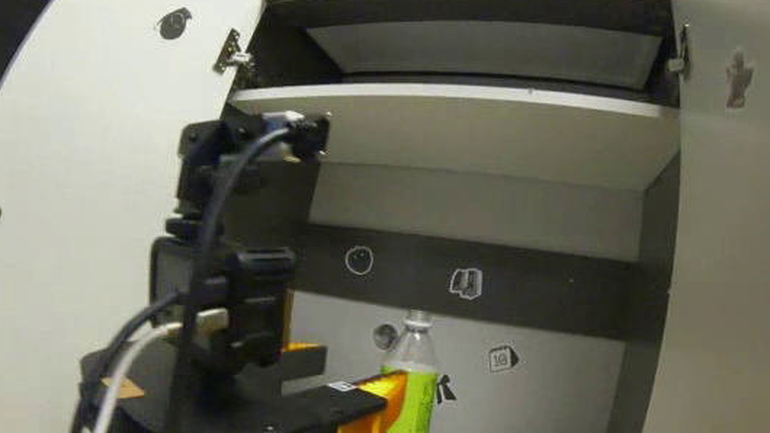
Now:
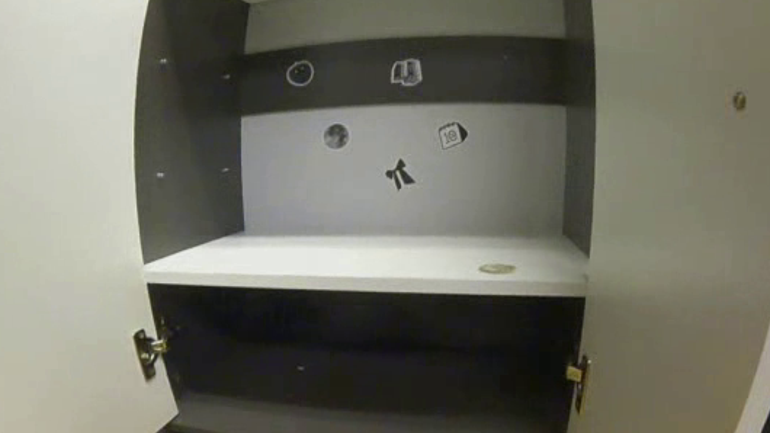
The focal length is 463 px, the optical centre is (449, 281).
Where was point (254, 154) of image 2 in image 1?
[302, 336]
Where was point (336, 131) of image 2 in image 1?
[386, 331]
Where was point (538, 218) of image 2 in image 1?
out of view
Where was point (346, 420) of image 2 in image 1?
out of view
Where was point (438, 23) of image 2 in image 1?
[508, 228]
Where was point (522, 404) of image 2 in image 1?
out of view
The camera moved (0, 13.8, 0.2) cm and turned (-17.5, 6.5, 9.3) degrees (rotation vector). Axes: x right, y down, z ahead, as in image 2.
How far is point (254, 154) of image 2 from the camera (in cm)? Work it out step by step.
Match in image 1: (302, 336)
Lens distortion: too large to triangulate
Depth ≈ 60.8 cm
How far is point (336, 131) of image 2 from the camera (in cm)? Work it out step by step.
Match in image 1: (386, 331)
Lens distortion: too large to triangulate
Depth ≈ 59.0 cm
